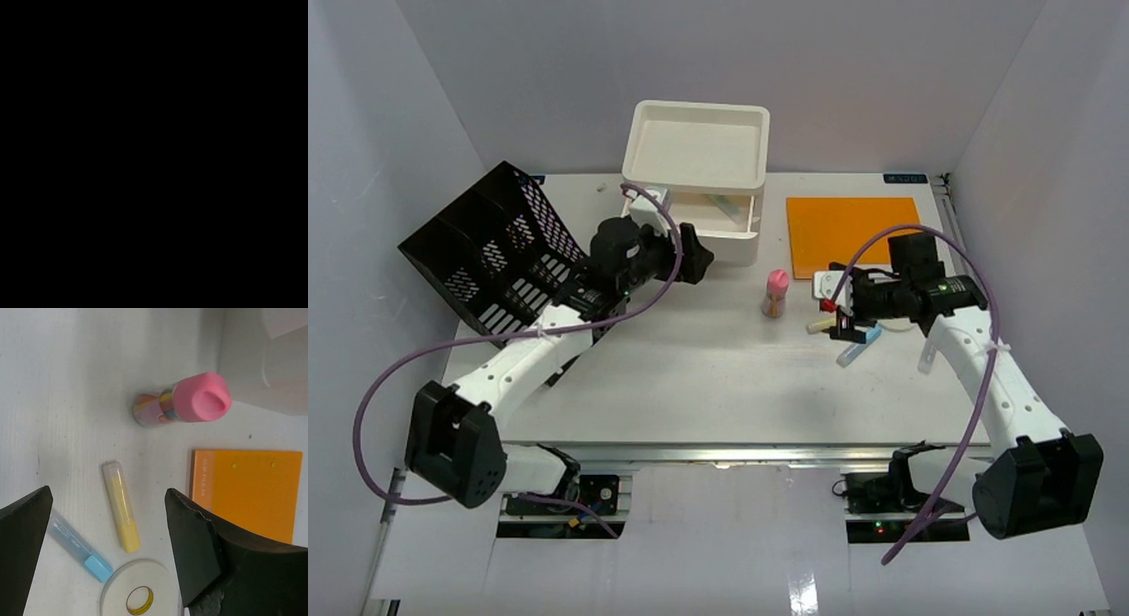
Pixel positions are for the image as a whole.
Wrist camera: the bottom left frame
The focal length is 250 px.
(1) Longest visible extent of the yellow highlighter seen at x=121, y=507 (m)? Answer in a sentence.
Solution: Lengthwise, the yellow highlighter seen at x=121, y=507 comes in at around 0.120 m.
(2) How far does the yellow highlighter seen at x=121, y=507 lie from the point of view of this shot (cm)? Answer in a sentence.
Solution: In camera coordinates, the yellow highlighter seen at x=121, y=507 has a depth of 31.2 cm.
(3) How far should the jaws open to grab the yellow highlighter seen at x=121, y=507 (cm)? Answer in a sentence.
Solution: A gripper closing on the yellow highlighter seen at x=121, y=507 needs an opening of about 2.6 cm.
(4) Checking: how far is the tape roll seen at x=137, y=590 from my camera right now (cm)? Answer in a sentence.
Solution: Measured from the camera, the tape roll seen at x=137, y=590 is 34.6 cm away.
